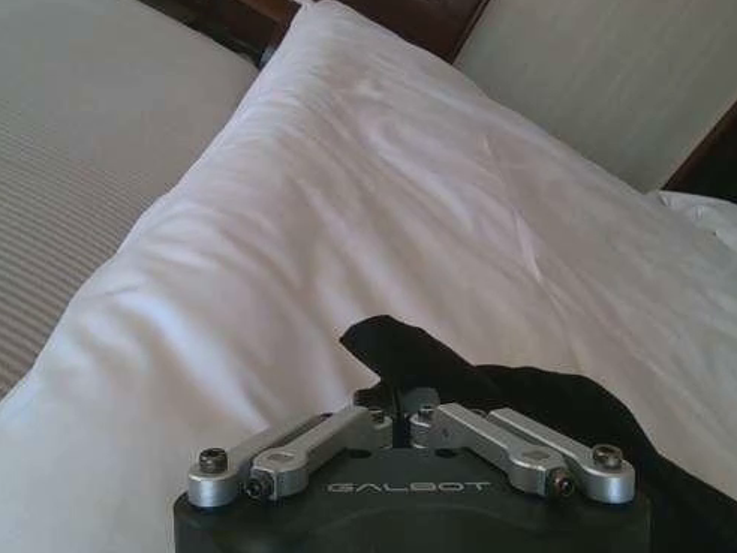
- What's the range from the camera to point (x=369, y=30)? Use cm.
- 118.6 cm
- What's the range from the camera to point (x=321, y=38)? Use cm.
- 101.5 cm
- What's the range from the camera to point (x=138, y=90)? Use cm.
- 87.1 cm
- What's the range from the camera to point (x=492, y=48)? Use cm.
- 317.2 cm
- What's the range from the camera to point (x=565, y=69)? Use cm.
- 321.8 cm
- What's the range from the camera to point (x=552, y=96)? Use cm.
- 329.3 cm
